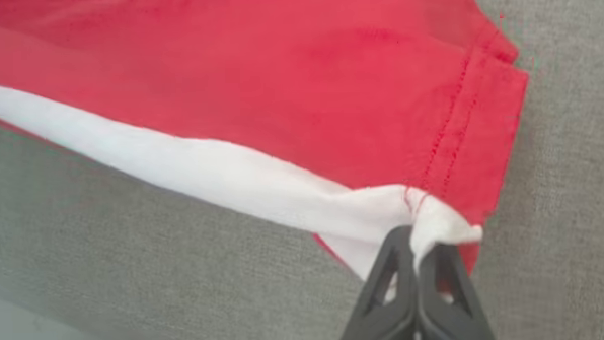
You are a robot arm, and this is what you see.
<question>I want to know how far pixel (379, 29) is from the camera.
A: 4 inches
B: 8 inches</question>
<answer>B</answer>
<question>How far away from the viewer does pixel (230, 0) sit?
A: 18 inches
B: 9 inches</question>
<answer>B</answer>
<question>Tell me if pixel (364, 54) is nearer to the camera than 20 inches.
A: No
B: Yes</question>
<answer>B</answer>
